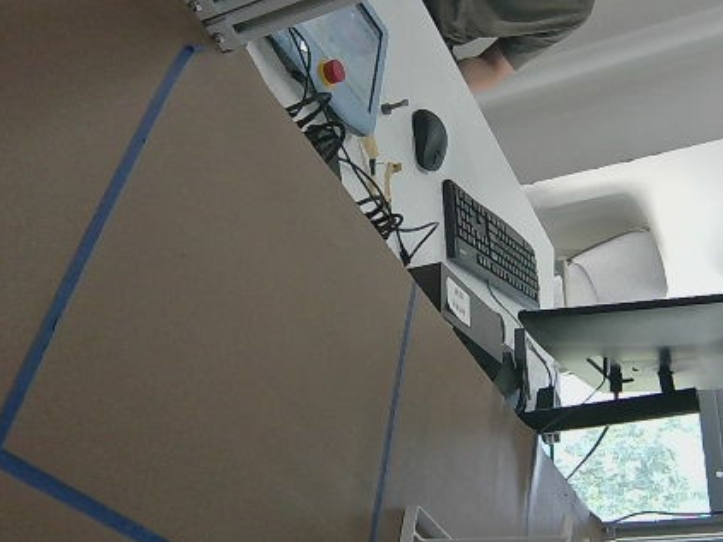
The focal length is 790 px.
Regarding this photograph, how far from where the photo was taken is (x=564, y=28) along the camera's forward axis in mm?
1873

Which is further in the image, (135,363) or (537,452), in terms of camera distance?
(537,452)

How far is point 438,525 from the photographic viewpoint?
853 mm

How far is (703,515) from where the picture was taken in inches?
52.47

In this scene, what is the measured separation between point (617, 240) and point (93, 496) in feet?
7.365

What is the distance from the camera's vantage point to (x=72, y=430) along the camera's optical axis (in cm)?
48.6

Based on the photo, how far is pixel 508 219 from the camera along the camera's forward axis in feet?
5.319

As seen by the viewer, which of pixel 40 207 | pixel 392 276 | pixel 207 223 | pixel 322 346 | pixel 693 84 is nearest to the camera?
pixel 40 207

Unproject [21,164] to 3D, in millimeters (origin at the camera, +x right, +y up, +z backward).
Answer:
(-200, 63, -486)

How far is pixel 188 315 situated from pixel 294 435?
152 millimetres

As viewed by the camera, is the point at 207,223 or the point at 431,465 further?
the point at 431,465

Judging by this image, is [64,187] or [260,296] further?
[260,296]

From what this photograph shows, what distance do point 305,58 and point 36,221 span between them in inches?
20.54

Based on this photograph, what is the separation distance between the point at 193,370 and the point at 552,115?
2.227m

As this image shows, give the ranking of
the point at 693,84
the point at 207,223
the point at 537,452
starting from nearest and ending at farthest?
1. the point at 207,223
2. the point at 537,452
3. the point at 693,84

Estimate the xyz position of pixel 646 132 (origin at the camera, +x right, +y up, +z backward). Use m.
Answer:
(0.882, 0.428, -2.379)

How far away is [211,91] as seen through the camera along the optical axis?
0.656 metres

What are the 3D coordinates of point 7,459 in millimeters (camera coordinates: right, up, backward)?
(-188, -100, -447)

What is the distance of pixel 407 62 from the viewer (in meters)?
1.307

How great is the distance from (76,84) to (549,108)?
7.462 ft

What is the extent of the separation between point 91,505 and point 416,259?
0.762 metres

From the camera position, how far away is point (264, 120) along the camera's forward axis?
2.348 ft

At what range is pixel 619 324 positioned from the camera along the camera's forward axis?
3.628 feet
